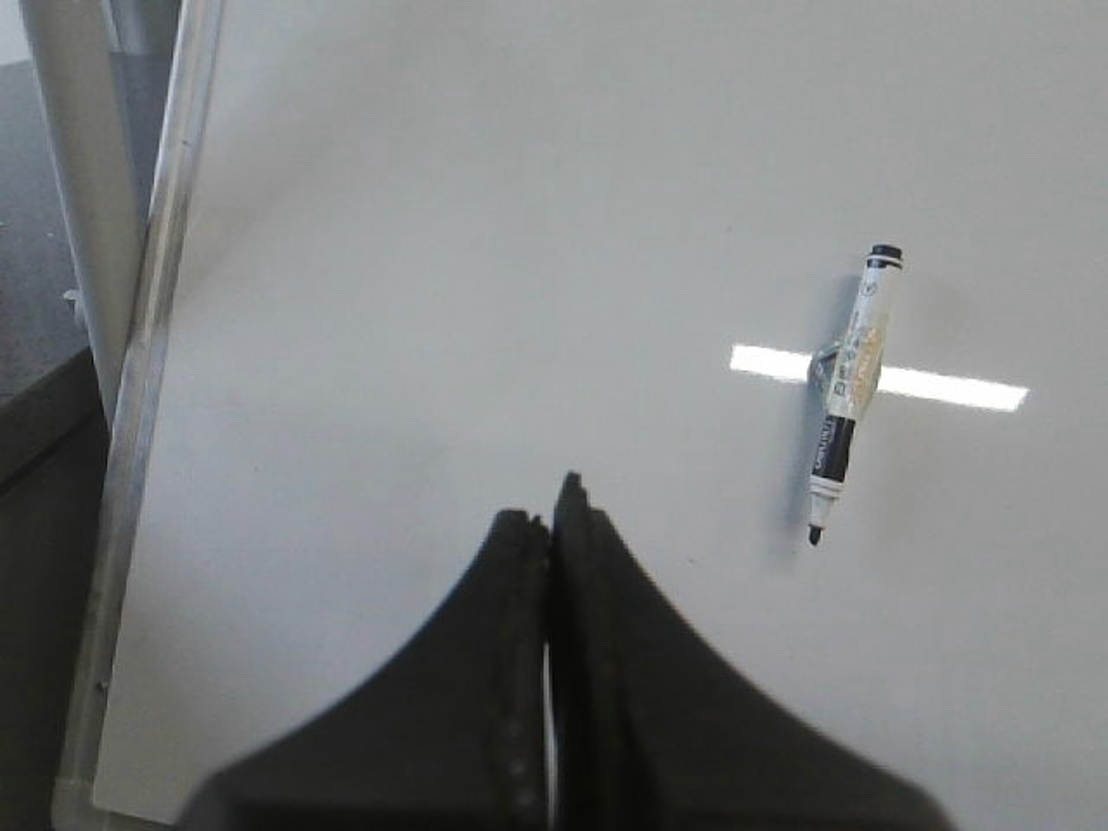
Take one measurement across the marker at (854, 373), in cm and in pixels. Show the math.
True span ≈ 12.6 cm
Endpoints: (808, 523), (894, 249)
Span in pixels = sqrt((894 - 808)^2 + (523 - 249)^2) = 287 px
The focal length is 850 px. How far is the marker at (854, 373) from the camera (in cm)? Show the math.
Distance from the camera = focal length * true span / span in pixels = 850 * 12.6 / 287 = 37.3 cm
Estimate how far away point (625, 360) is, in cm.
40.6
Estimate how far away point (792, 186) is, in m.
0.401
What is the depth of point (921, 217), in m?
0.395
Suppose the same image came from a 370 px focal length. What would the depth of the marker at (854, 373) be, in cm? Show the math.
Distance from the camera = focal length * true span / span in pixels = 370 * 12.6 / 287 = 16.2 cm
